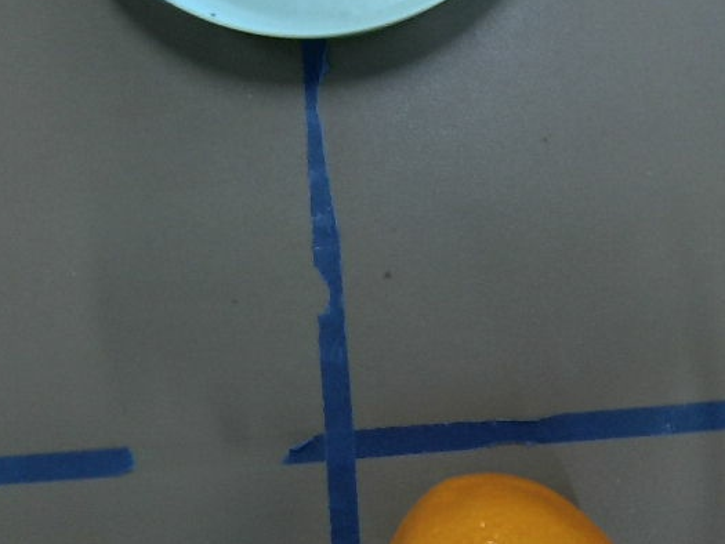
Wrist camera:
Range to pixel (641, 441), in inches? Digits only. 8.5
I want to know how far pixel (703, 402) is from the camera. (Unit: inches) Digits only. 8.5
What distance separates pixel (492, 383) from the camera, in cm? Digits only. 22.0
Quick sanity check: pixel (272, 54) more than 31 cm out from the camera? no
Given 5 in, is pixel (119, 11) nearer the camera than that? no
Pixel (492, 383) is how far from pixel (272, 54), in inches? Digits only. 5.6
